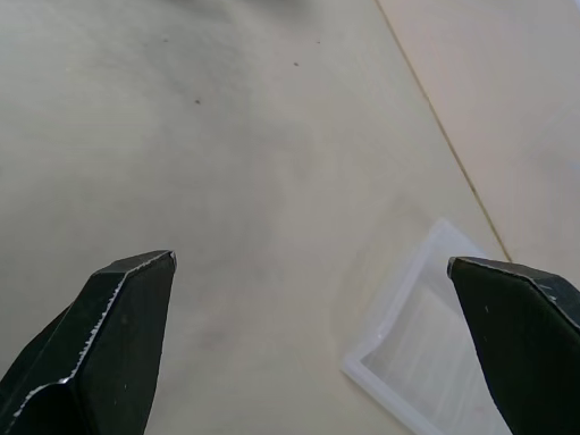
**Question:** Which is nearest the camera out of the spot at pixel column 225, row 184 and the spot at pixel column 116, row 345?
**Answer:** the spot at pixel column 116, row 345

**Question:** How far away does the spot at pixel column 80, row 98 sit from the point where this was shot?
**Answer:** 25.6 centimetres or so.

**Question:** what is distance of the spot at pixel column 405, row 170 to the camera
**Answer:** Somewhere near 35.2 centimetres.

**Question:** How far off is the spot at pixel column 377, row 276 from whoever took this picture?
**Answer:** Close to 29.3 centimetres.

